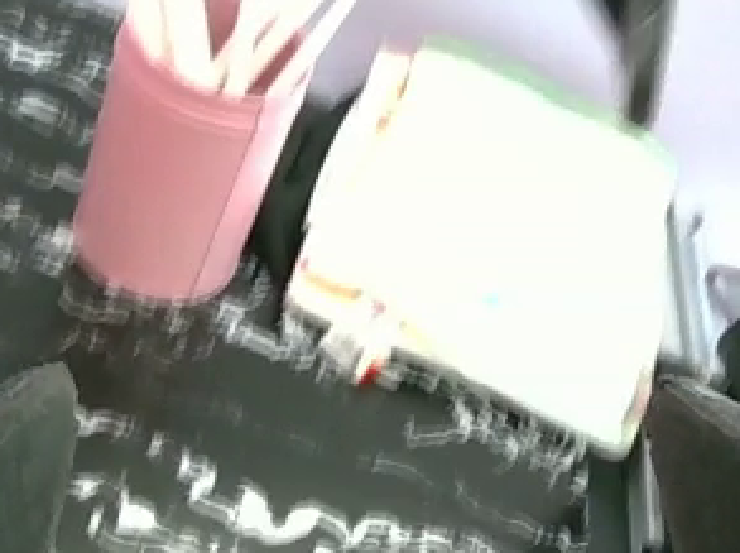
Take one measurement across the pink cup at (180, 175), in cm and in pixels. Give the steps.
Real span: about 9.9 cm
Endpoints: (92, 148), (261, 201)
Apparent span = sqrt((261 - 92)^2 + (201 - 148)^2) = 177 px
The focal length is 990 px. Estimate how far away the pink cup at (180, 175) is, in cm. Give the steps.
Depth = focal length * real span / apparent span = 990 * 9.9 / 177 = 55.4 cm
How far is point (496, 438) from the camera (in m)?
0.621
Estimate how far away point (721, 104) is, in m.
0.834
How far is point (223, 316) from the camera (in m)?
0.604
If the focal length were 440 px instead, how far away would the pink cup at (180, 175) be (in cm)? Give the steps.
Depth = focal length * real span / apparent span = 440 * 9.9 / 177 = 24.6 cm
